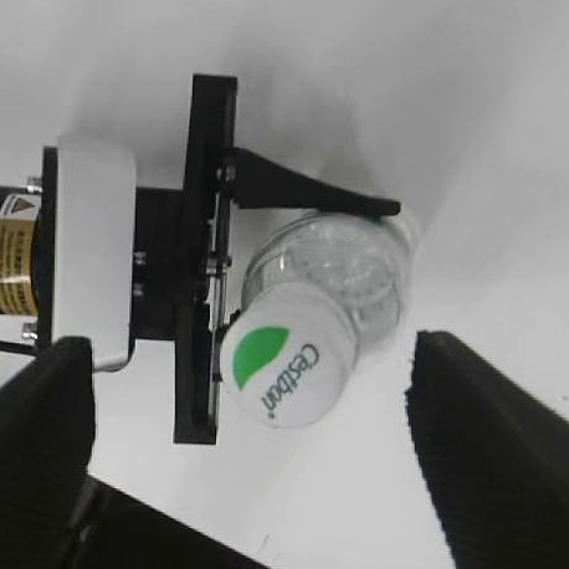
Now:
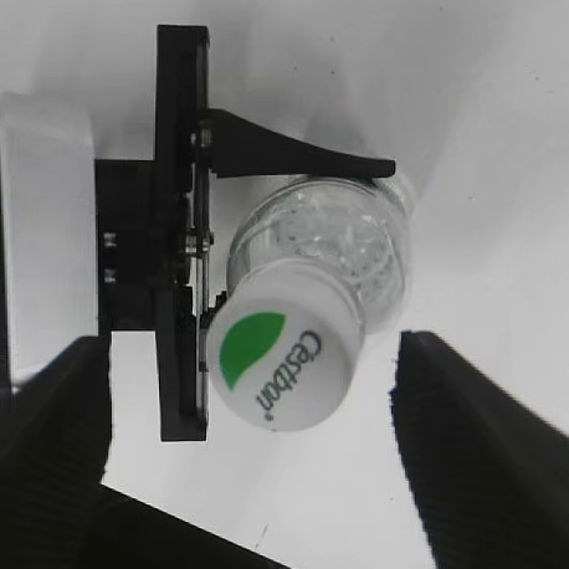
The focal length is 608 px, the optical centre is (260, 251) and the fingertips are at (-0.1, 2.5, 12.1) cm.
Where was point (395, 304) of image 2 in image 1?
[391, 327]
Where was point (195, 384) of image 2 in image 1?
[208, 393]
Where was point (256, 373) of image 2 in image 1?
[262, 377]
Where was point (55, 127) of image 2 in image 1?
[104, 160]
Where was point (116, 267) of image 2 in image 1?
[144, 282]
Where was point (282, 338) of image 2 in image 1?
[285, 349]
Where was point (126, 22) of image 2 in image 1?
[162, 71]
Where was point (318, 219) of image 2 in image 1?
[327, 249]
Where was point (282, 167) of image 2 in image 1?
[298, 201]
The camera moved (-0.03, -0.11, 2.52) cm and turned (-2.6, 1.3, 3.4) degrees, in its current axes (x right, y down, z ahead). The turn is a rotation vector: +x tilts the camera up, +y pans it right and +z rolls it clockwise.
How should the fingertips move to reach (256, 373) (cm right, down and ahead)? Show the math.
In image 1: (262, 377)
Lens distortion: small
Without the rotation = (262, 377) rotated by (2.6, -1.3, -3.4) degrees = (255, 349)
Parallax in y = 349 − 373 = -24 px
Pixels from centre = 349 − 251 = 98 px
Depth = (focal length × move down − pixels from centre × move ahead) / parallax = (608 × (-0.11) − 98 × 2.52) / (-24) = (-66.88 − 246.96) / (-24) = -313.84 / (-24) = 13.1 cm
Right of the camera = (x − centre x) × depth / focal length = (256 − 260) × 13.1 / 608 = -0.1 cm
Down from the camera = (y − centre y) × depth / focal length = (373 − 251) × 13.1 / 608 = 2.6 cm
Offset = (right, down, depth) − fingertips = (-0.1, 2.6, 13.1) − (-0.1, 2.5, 12.1) = (0.0, 0.1, 1.0) cm
Between the fingers? maybe
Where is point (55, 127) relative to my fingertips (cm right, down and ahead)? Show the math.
In image 1: (104, 160)
Lens distortion: small
Without the rotation = (104, 160) rotated by (2.6, -1.3, -3.4) degrees = (82, 141)
Parallax in x = 82 − 55 = 27 px
Pixels from centre = 82 − 260 = -178 px
Depth = (focal length × move right − pixels from centre × move ahead) / parallax = (608 × (-0.03) − (-178) × 2.52) / 27 = (-18.24 − (-448.56)) / 27 = 430.32 / 27 = 15.9 cm
Right of the camera = (x − centre x) × depth / focal length = (55 − 260) × 15.9 / 608 = -5.4 cm
Down from the camera = (y − centre y) × depth / focal length = (127 − 251) × 15.9 / 608 = -3.2 cm
Offset = (right, down, depth) − fingertips = (-5.4, -3.2, 15.9) − (-0.1, 2.5, 12.1) = (-5.3, -5.7, 3.8) cm
Between the fingers? no
